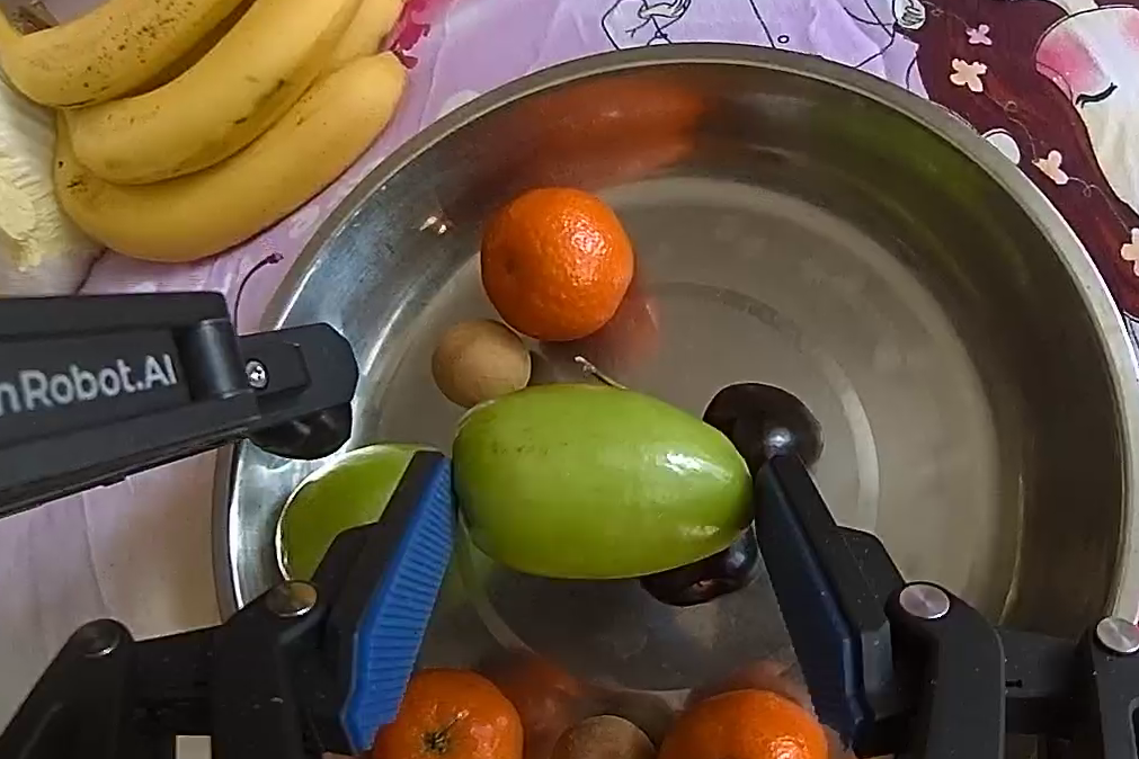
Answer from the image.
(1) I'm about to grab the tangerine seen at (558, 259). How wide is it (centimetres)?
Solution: 4.0 centimetres wide.
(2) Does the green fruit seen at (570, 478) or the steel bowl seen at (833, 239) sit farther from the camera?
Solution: It's the steel bowl.
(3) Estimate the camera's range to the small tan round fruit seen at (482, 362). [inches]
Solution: Looks like 7.0 inches.
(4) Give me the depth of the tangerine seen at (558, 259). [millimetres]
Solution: It's roughly 169 millimetres from the lens.
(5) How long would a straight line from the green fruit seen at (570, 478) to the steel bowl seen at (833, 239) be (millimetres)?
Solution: 109 millimetres
